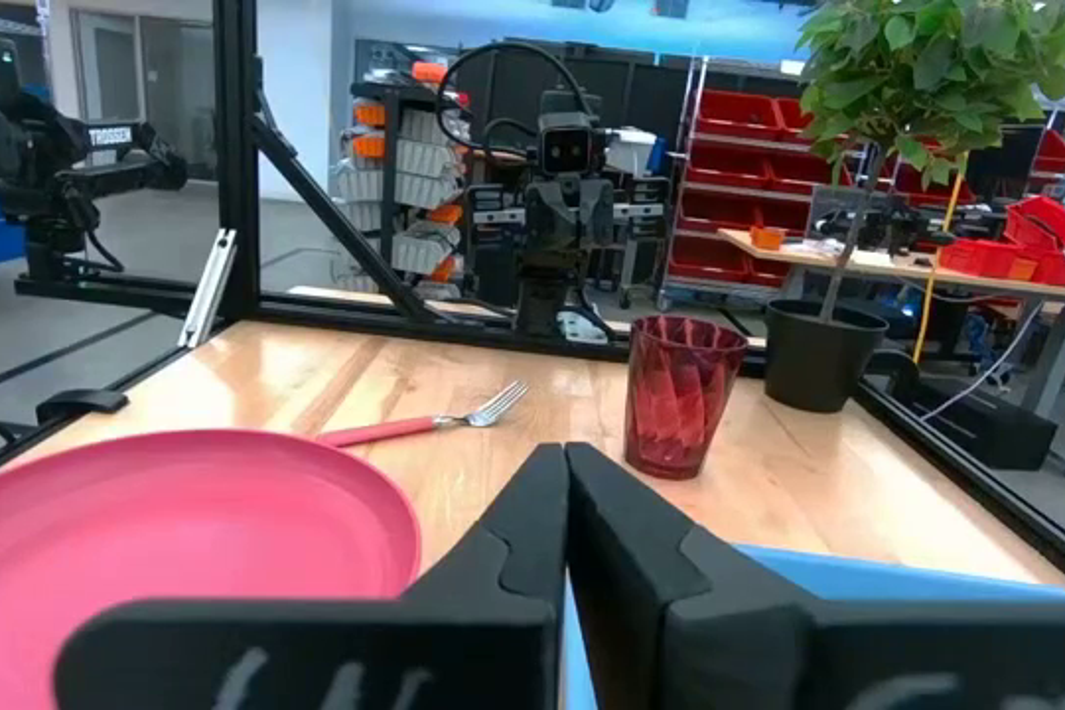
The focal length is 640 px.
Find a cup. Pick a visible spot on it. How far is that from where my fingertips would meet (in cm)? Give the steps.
Where the fingertips would meet: at (559, 470), depth: about 10.9 cm
Cup: at (685, 352), depth: about 45.4 cm
Forward = object depth - fingertip depth = 45.4 - 10.9 = 34.5 cm
Right of the fingertips: about 12.3 cm
Down from the fingertips: about -2.5 cm
Distance = sqrt(forward^2 + right^2 + down^2) = sqrt(34.5^2 + 12.3^2 + (-2.5)^2) = 36.7 cm
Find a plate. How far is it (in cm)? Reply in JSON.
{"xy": [225, 513], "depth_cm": 38.5}
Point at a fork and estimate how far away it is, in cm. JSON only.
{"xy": [492, 411], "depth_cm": 57.1}
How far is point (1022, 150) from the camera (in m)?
3.33
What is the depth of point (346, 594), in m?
0.33
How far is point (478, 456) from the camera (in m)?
0.49
